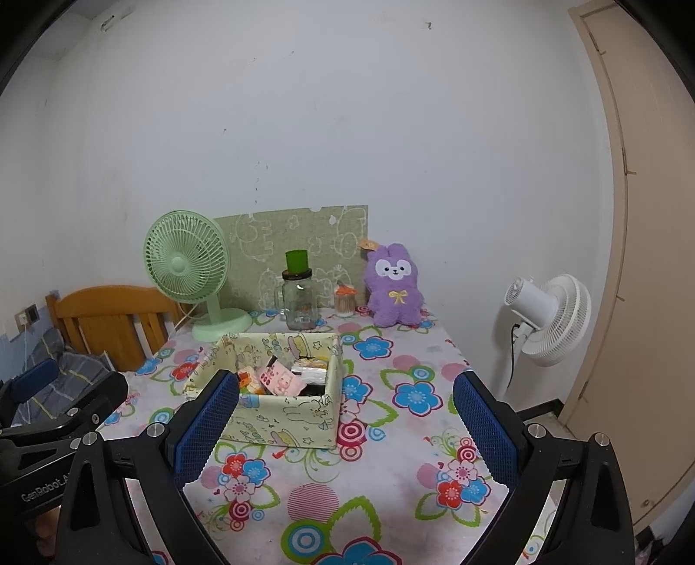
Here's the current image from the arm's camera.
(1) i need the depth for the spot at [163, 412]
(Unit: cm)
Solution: Around 35 cm.
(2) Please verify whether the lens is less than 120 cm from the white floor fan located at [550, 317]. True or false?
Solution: true
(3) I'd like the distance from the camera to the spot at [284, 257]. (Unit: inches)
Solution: 29 in.
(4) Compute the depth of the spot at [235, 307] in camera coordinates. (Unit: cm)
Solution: I'd estimate 77 cm.
